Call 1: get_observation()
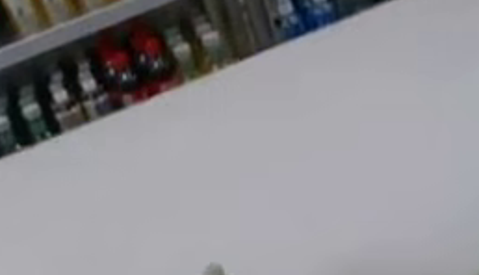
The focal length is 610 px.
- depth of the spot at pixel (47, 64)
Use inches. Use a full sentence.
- Measured from the camera, the spot at pixel (47, 64) is 58.0 inches away.
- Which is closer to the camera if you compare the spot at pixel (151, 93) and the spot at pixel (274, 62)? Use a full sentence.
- Of the spot at pixel (151, 93) and the spot at pixel (274, 62), nearest the camera position is the spot at pixel (274, 62).
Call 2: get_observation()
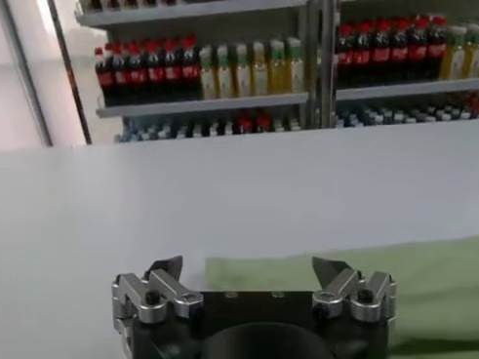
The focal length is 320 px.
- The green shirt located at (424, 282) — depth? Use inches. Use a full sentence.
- The green shirt located at (424, 282) has a depth from the camera of 11.1 inches.
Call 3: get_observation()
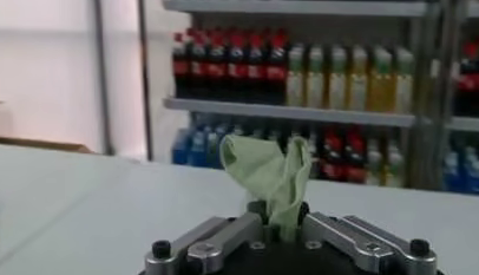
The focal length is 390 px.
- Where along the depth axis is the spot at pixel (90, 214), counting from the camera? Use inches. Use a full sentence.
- From where the picture was taken, the spot at pixel (90, 214) is about 22.4 inches away.
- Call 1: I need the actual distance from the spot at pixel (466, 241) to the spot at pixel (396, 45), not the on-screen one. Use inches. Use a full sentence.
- The actual distance between the spot at pixel (466, 241) and the spot at pixel (396, 45) is close to 10.3 inches.
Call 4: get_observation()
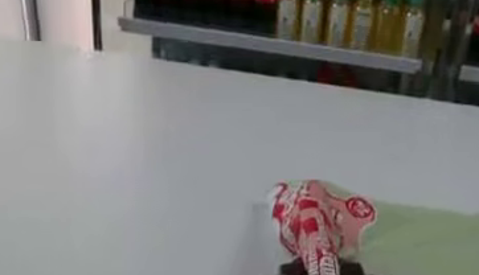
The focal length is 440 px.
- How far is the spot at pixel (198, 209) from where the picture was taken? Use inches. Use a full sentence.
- Measured from the camera, the spot at pixel (198, 209) is 11.5 inches away.
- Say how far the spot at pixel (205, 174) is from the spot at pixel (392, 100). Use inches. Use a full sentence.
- The spot at pixel (392, 100) lies at a distance from the spot at pixel (205, 174) of about 12.4 inches.
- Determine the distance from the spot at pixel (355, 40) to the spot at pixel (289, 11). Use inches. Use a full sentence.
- A string stretched from the spot at pixel (355, 40) to the spot at pixel (289, 11) would measure 8.0 inches.
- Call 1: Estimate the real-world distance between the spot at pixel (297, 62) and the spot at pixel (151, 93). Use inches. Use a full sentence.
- Going straight from the spot at pixel (297, 62) to the spot at pixel (151, 93) covers 30.9 inches.
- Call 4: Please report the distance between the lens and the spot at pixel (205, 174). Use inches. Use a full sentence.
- From where the picture was taken, the spot at pixel (205, 174) is about 13.3 inches away.
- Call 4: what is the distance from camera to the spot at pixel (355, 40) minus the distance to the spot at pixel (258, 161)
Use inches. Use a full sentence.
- The front-to-back separation from the spot at pixel (258, 161) back to the spot at pixel (355, 40) is 34.3 inches.
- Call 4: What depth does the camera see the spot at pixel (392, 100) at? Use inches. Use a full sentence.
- The range from the camera to the spot at pixel (392, 100) is 21.6 inches.
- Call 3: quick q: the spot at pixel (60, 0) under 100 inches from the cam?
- Yes.
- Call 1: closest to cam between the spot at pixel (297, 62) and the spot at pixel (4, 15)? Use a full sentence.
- Comparing how far the spot at pixel (297, 62) and the spot at pixel (4, 15) are from the camera, the nearer is the spot at pixel (297, 62).
